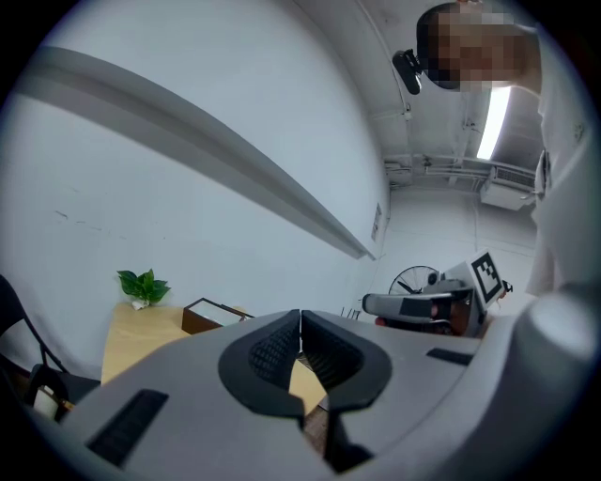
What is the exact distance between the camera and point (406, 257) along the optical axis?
231.6 cm

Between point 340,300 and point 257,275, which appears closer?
point 257,275

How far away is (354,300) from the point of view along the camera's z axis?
2.45m

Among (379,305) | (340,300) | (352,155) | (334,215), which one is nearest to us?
(379,305)

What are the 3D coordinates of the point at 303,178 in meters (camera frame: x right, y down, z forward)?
(0.015, -0.336, 0.736)

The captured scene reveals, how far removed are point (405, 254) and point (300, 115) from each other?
279.9 centimetres

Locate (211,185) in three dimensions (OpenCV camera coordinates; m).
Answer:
(-0.394, -0.244, 0.545)

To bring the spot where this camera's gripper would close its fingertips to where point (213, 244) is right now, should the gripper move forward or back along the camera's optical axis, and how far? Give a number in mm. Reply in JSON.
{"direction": "forward", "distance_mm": 490}

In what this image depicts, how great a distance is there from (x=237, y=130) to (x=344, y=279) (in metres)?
1.89

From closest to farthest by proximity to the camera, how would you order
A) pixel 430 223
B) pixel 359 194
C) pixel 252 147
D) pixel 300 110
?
pixel 252 147 < pixel 300 110 < pixel 359 194 < pixel 430 223

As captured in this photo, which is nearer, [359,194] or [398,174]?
[359,194]

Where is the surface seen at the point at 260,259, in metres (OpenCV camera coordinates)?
(-0.238, 0.114, 0.814)

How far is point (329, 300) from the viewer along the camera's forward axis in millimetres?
1616

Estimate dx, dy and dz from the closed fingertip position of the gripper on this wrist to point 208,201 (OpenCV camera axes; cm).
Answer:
(-41.6, -22.5, 43.8)

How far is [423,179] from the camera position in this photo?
220.3 centimetres

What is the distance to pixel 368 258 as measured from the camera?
2.43 metres

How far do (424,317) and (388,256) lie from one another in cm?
287.8

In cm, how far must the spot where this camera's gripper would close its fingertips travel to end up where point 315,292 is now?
131.8

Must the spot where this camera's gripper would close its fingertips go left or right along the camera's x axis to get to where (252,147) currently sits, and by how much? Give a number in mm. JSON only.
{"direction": "left", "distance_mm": 206}

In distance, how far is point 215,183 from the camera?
55.6 cm

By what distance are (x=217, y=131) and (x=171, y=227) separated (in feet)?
1.40

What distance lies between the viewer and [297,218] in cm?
98.2

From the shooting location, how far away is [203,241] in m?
0.56

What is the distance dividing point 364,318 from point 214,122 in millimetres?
3089

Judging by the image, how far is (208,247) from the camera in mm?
586

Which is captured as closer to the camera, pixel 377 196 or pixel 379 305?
pixel 379 305

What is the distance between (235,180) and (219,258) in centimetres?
38.6
